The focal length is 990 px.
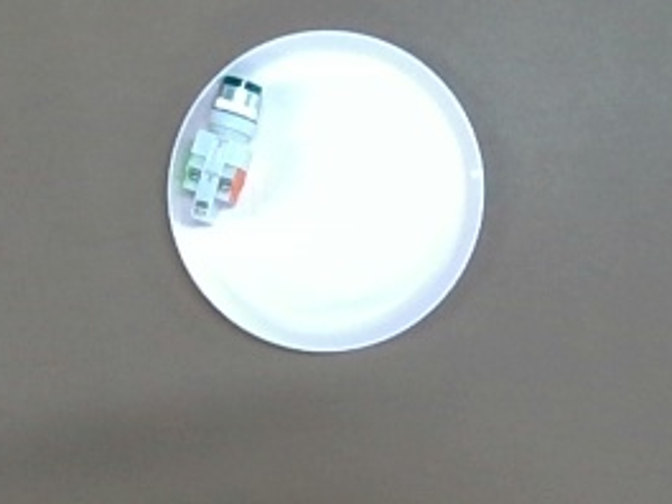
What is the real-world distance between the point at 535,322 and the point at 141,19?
298 mm

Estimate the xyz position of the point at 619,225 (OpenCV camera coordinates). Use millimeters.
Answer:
(169, -15, 603)

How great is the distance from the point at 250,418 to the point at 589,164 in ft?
0.837

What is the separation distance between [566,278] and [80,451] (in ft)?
1.047

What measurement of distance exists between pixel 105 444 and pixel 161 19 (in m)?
0.261

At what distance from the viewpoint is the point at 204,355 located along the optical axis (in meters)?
0.605

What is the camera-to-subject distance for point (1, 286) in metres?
0.606

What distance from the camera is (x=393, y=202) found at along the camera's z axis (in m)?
0.601

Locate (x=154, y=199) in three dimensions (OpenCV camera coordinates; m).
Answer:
(-0.111, -0.031, 0.605)

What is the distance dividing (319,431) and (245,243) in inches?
4.90

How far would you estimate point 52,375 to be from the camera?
60.6 cm

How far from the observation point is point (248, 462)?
0.605 metres

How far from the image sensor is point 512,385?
60.4cm

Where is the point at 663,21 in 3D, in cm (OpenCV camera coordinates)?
(19.0, -13.2, 60.1)

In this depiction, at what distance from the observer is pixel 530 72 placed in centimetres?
60.3

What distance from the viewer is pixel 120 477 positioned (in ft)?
1.987

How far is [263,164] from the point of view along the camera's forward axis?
23.71 inches

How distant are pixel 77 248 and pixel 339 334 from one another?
16.9 centimetres
